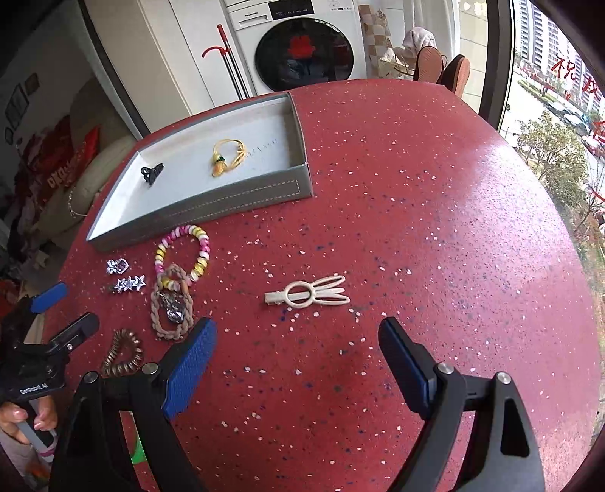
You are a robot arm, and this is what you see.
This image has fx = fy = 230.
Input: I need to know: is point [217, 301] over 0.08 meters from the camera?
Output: Yes.
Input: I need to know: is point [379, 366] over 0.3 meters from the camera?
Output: No.
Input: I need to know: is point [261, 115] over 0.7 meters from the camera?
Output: No.
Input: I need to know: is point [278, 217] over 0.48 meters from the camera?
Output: No.
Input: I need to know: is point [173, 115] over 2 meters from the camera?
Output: No.
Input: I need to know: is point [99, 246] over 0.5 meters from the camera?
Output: No.
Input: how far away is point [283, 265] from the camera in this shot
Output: 0.174 meters.
